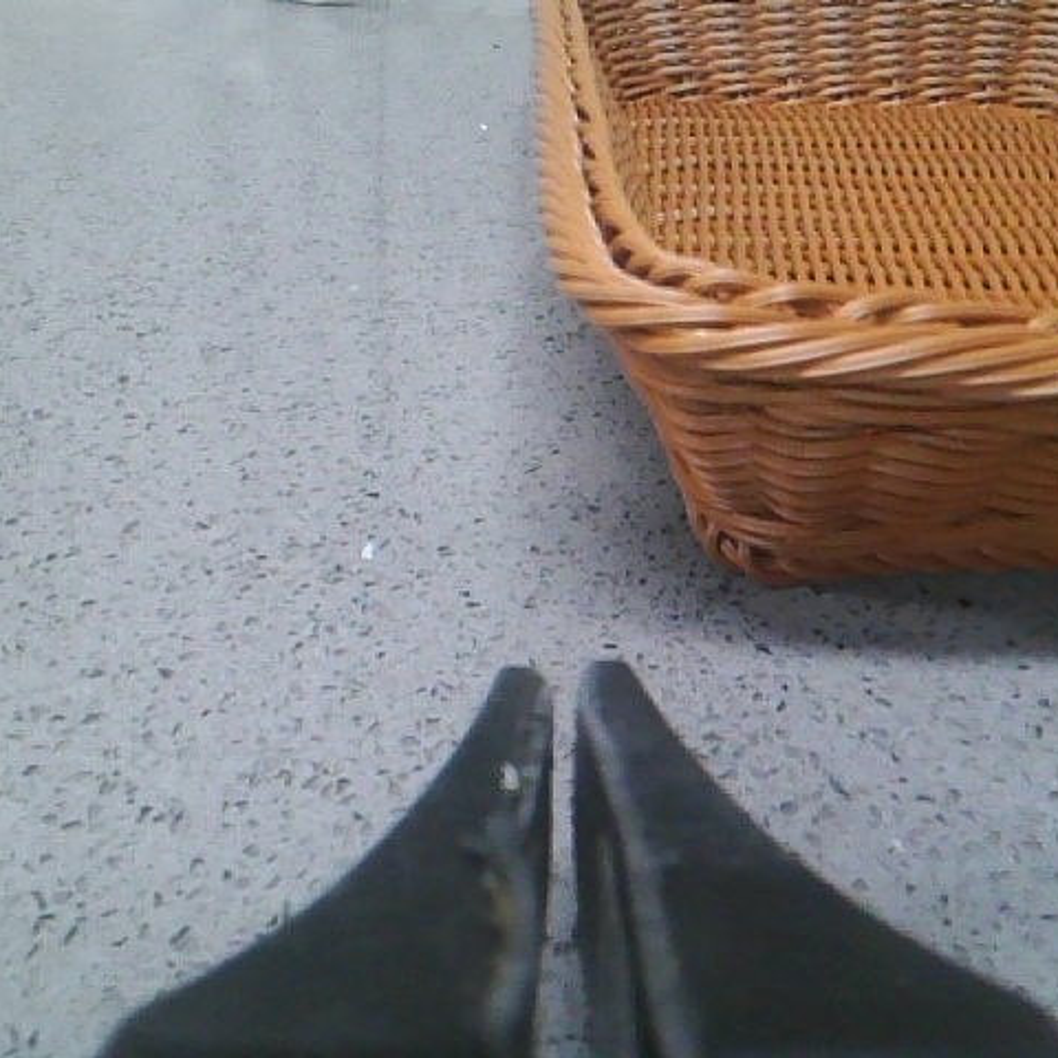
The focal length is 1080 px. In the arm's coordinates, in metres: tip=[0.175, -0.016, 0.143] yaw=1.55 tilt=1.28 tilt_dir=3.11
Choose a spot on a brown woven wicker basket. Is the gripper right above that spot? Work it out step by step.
Brown woven wicker basket: at (915, 258)
Spot straight below the gripper: (531, 983)
Error right in the picture ≈ 0.105 m
Error up in the picture ≈ 0.216 m
Picture right, in the arm's axes = (cos(yaw), sin(yaw)) = (cos(1.55), sin(1.55)) = (0.021, 1.000)
Picture up, in the arm's axes = (-sin(yaw), cos(yaw)) = (-1.000, 0.021)
Move = error right × picture right + error up × picture up = 0.105 × (0.021, 1.000) + 0.216 × (-1.000, 0.021) = (-0.214, 0.110) m
Goal = tip + move = (0.175, -0.016) + (-0.214, 0.110) = (-0.039, 0.094) m
Length of the move = √((-0.214)² + 0.110²) = 0.241 m
Lined up (within 0.02 m)? 0.241 ≥ 0.02, so no
